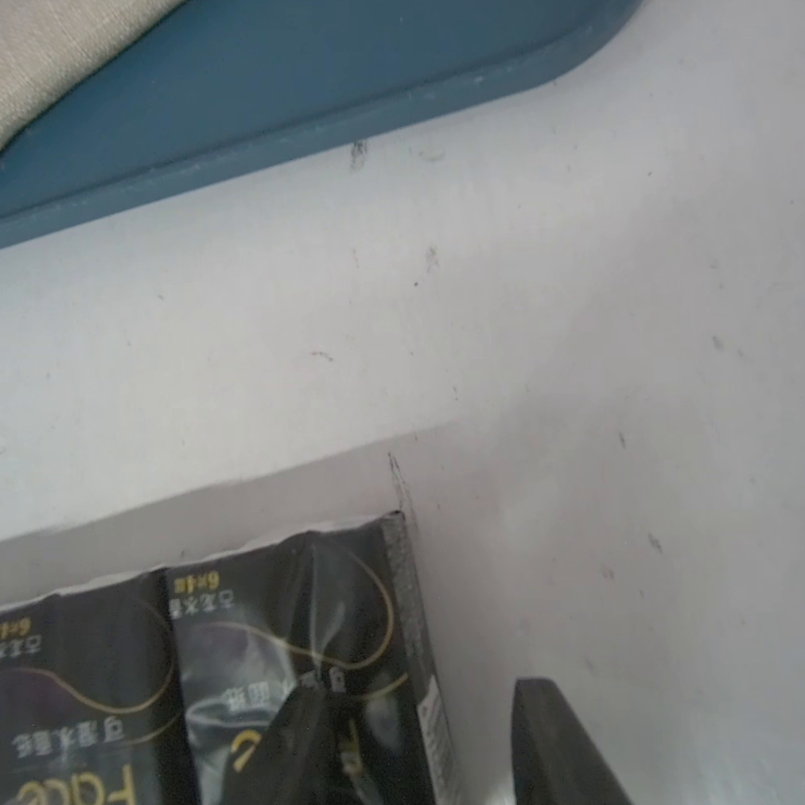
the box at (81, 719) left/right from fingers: Left 61 millimetres
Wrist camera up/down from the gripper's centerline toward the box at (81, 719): Down
